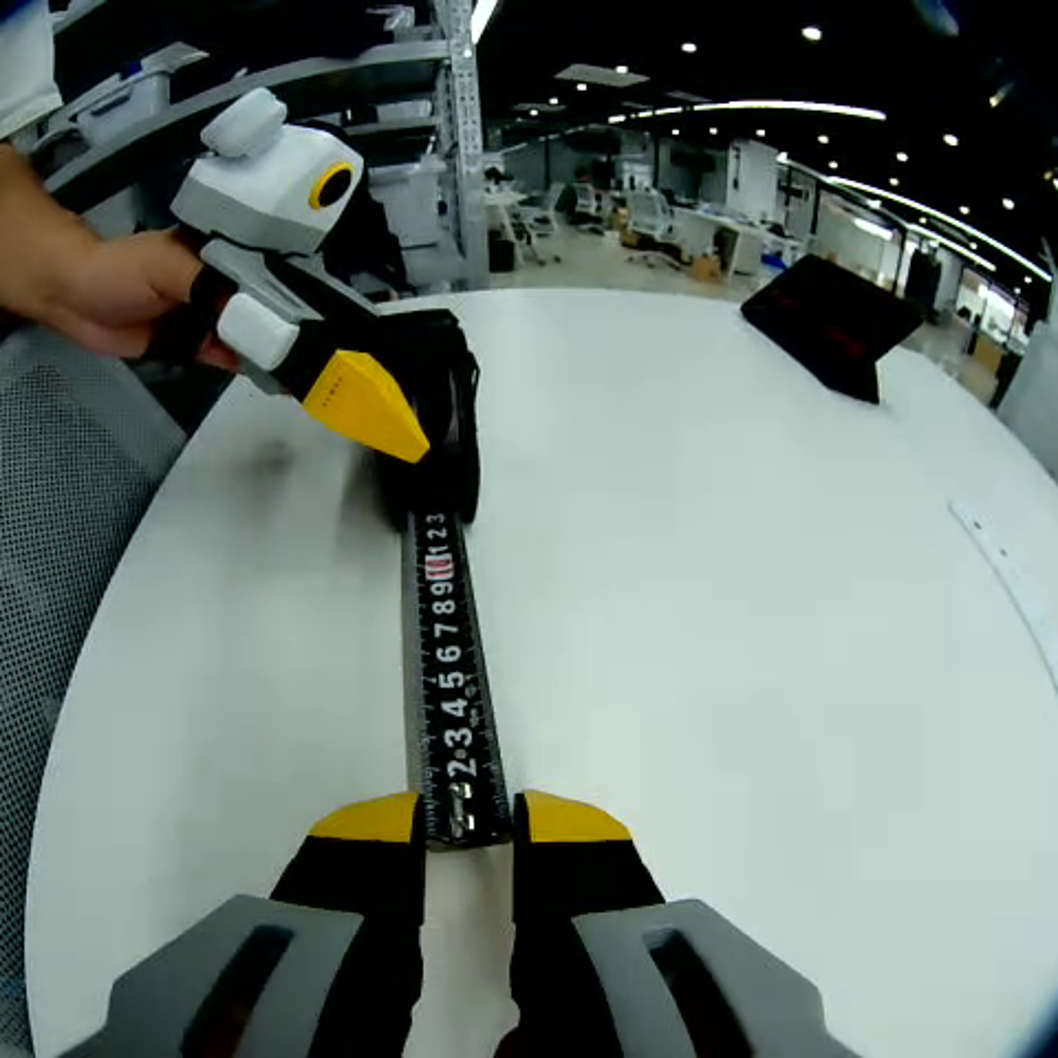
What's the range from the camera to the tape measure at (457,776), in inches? Somewhere near 4.6in.
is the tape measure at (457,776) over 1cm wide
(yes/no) Yes
